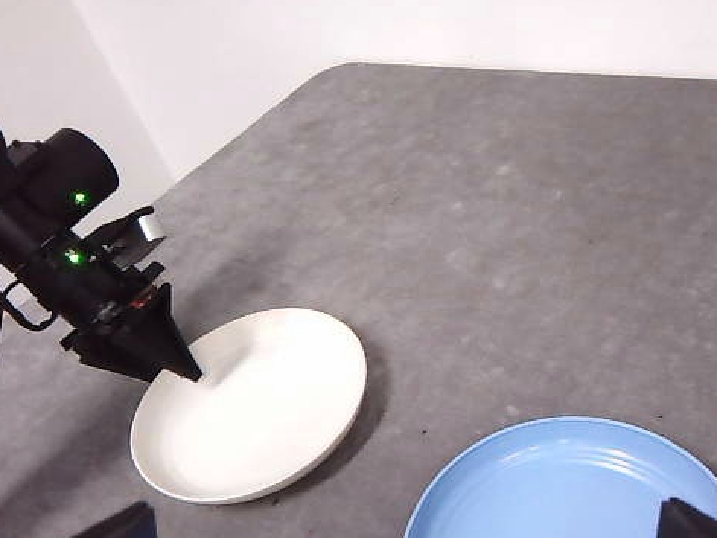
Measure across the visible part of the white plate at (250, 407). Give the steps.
Real size: about 19.7 cm
Edge pixels: (163, 493), (342, 321)
Size in the image = sqrt((342 - 163)^2 + (493 - 321)^2) = 248 px
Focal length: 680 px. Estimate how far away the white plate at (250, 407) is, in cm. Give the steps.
Depth = focal length * real size / size in the image = 680 * 19.7 / 248 = 54.0 cm
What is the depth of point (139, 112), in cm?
144.5
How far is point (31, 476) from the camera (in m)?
0.60
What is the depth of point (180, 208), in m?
0.85
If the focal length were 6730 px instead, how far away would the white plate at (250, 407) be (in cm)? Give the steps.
Depth = focal length * real size / size in the image = 6730 * 19.7 / 248 = 534.6 cm
